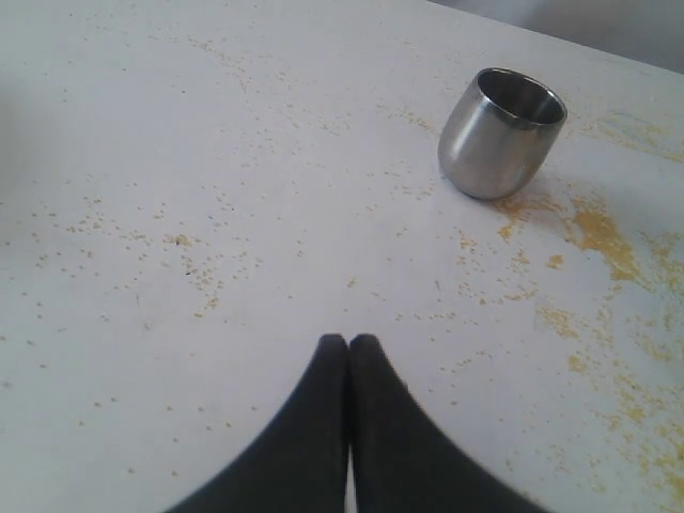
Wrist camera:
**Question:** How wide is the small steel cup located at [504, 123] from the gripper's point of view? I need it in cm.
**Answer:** 6.8

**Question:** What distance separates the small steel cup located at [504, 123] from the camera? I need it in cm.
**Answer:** 33.2

